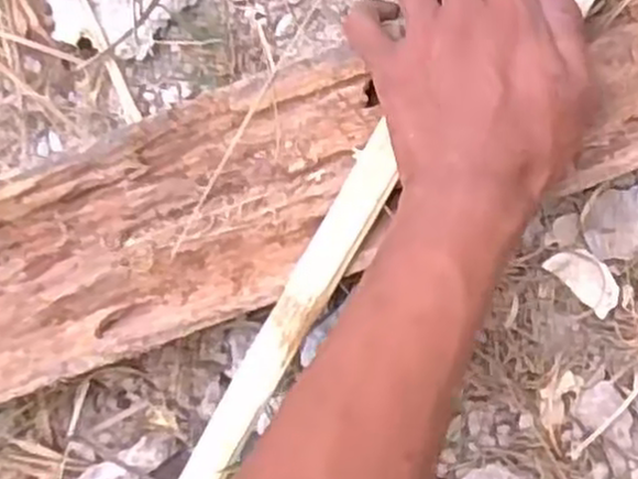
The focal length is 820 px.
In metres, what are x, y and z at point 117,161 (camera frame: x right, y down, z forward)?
(-0.098, -0.042, 0.449)

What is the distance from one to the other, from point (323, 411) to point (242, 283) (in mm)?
163

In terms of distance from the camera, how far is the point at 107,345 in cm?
45.6

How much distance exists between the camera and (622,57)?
1.200 feet

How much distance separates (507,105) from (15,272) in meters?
0.281

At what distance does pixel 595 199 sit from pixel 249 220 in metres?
0.182

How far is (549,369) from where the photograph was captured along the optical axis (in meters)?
0.438

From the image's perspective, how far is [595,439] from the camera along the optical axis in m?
0.428

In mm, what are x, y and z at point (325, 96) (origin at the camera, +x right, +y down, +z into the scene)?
(5, -72, 412)

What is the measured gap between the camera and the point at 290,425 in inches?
11.22

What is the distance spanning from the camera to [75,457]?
0.541 m

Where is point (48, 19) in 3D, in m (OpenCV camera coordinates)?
(-0.154, -0.133, 0.523)

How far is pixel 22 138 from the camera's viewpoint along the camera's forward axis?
1.803ft

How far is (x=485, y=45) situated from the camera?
352mm

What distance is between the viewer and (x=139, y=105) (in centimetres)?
51.2

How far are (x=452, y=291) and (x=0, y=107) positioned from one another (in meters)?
0.353
